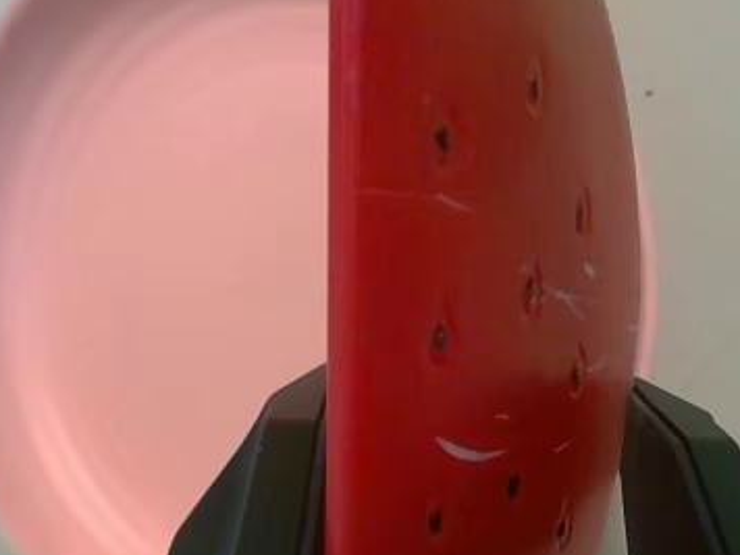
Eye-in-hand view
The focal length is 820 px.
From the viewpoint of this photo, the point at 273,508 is 8.6 centimetres away.
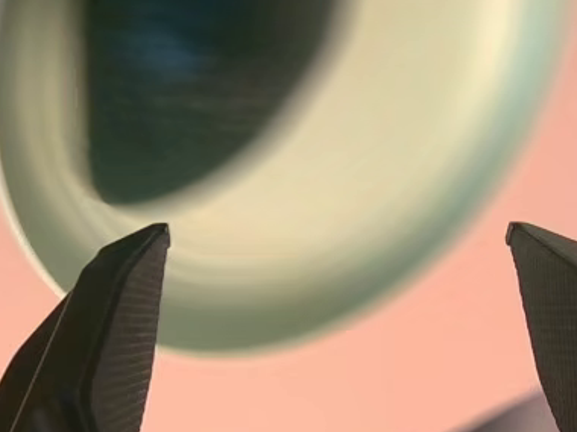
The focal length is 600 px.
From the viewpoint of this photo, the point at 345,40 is 19.4 centimetres away.
